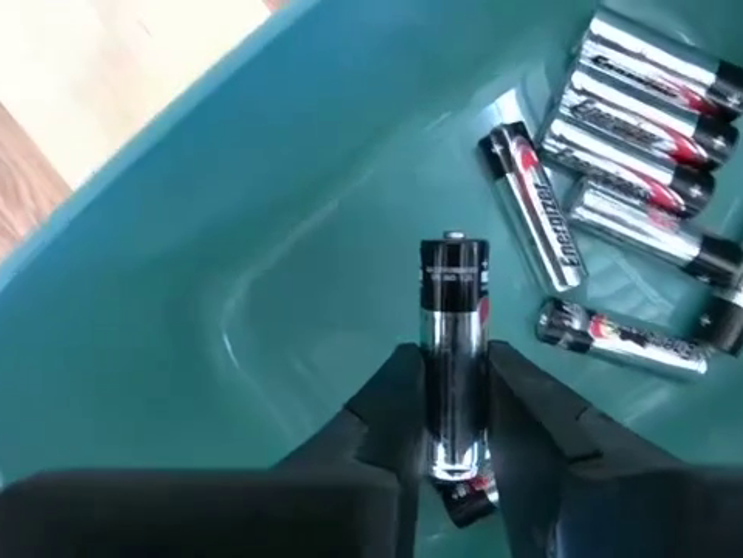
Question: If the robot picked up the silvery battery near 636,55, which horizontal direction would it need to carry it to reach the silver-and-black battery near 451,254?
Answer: left

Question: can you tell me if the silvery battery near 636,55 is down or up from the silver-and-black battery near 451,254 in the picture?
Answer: up

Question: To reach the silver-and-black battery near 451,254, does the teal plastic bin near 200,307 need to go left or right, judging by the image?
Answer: right

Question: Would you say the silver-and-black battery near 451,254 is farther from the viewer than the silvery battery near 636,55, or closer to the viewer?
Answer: closer

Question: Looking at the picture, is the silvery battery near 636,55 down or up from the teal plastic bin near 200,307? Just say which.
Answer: up

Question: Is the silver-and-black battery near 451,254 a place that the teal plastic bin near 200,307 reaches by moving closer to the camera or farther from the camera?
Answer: closer

